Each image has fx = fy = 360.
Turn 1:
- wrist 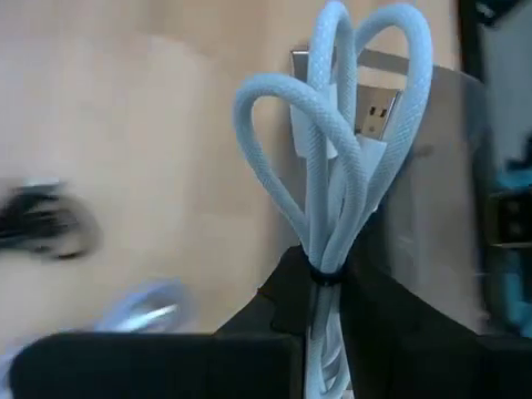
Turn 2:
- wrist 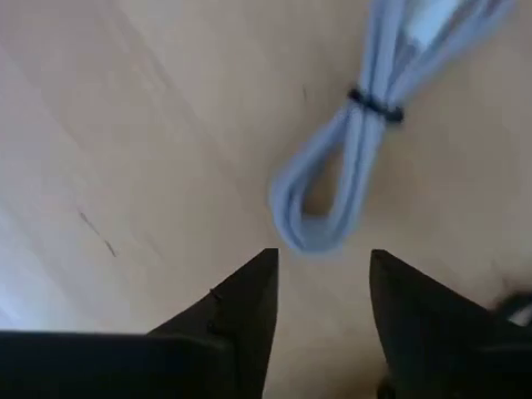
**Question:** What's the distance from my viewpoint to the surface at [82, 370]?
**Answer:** approximately 3.7 centimeters

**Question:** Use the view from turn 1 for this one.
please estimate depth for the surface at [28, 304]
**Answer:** approximately 22.4 centimeters

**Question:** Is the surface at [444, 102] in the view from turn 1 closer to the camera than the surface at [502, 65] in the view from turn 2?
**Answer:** no

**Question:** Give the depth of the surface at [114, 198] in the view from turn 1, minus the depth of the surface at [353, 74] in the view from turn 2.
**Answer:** 13.2 centimeters

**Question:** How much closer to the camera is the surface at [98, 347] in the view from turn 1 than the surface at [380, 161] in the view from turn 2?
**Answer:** 8.7 centimeters

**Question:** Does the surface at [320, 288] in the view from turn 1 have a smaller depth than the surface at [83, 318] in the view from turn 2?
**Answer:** yes

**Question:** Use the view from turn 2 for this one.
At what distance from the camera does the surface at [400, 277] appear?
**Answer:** approximately 8.2 centimeters

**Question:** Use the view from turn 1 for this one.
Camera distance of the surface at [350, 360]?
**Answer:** approximately 8.2 centimeters

